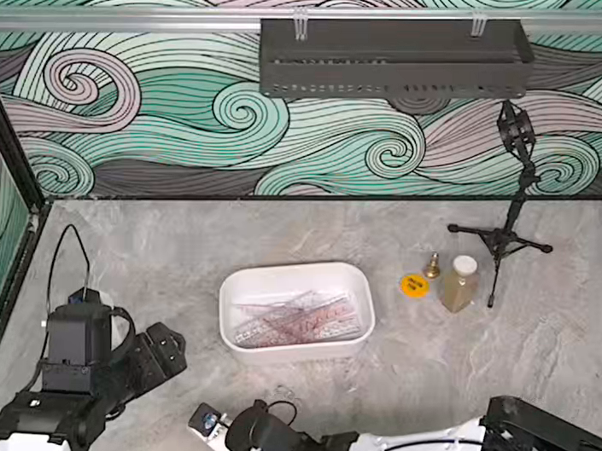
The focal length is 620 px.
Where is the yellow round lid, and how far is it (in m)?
(412, 285), 1.100 m
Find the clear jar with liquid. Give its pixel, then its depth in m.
(460, 282), 1.005 m
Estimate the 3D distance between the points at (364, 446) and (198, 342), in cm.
45.6
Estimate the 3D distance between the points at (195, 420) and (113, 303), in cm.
39.0
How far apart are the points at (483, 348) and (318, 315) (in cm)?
27.8
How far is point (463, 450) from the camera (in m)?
0.536
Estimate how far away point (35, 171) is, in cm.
122.5
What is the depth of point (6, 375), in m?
0.984
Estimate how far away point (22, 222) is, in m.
1.248
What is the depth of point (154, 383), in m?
0.735
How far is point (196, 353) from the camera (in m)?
1.016
